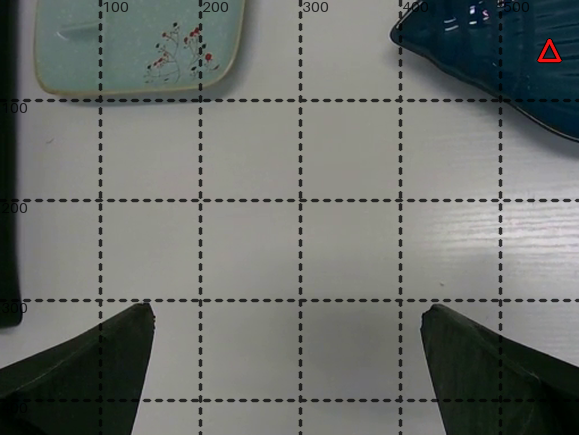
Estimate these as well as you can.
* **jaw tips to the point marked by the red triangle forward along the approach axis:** 167 millimetres.
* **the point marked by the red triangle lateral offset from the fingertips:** 149 millimetres right.
